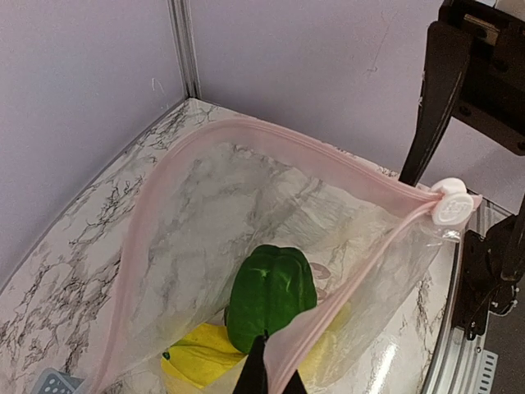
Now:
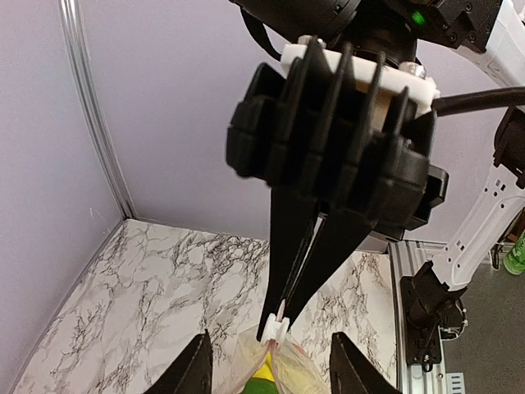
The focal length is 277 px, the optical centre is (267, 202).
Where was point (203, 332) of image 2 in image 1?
[249, 225]
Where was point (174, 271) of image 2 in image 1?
[231, 156]
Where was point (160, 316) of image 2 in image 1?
[205, 200]
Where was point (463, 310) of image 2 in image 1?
[516, 289]
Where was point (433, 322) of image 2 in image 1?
[490, 286]
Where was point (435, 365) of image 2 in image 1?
[477, 336]
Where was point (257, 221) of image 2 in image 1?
[333, 126]
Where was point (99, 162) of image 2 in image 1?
[172, 32]
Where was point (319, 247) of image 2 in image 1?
moved
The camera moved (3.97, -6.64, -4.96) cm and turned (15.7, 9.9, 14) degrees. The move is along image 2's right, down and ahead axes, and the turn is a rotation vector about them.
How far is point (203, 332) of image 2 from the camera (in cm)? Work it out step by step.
In image 1: (249, 225)
Lens distortion: too large to triangulate
Depth ≈ 46.7 cm
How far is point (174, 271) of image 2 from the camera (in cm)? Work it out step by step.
In image 1: (231, 156)
Lens distortion: too large to triangulate
Depth ≈ 58.1 cm
